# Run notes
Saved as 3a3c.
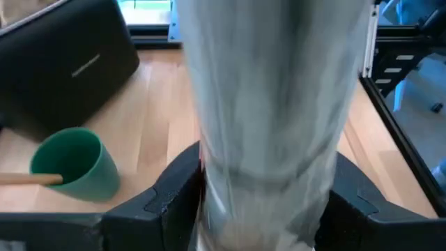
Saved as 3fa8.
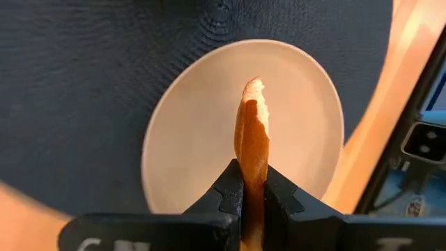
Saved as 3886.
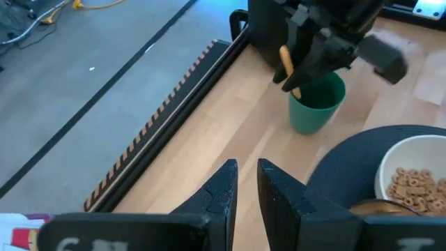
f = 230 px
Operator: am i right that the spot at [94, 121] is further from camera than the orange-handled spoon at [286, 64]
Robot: yes
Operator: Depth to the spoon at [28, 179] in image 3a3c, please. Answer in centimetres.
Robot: 22.2
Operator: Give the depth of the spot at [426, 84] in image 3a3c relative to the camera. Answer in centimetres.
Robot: 152.7
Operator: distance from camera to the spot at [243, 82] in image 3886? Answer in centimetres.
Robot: 47.7
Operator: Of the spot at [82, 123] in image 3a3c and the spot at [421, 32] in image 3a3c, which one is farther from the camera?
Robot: spot at [421, 32] in image 3a3c
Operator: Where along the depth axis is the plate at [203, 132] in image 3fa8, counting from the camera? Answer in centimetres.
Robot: 17.3
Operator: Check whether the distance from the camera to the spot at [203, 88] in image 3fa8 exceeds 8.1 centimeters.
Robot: yes
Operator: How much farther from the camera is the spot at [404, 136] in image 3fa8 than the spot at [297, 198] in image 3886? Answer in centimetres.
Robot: 21.5
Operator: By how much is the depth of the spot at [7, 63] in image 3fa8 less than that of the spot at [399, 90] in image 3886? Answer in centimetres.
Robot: 28.5
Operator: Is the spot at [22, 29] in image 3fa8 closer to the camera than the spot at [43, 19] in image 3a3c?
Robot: yes
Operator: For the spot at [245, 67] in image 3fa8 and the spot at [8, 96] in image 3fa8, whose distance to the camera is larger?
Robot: spot at [245, 67] in image 3fa8
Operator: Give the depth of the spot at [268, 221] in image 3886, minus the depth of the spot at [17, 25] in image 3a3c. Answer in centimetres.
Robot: -18.4
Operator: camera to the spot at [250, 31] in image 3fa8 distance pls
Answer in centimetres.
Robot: 18.4
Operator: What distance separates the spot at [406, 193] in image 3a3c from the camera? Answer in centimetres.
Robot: 36.9
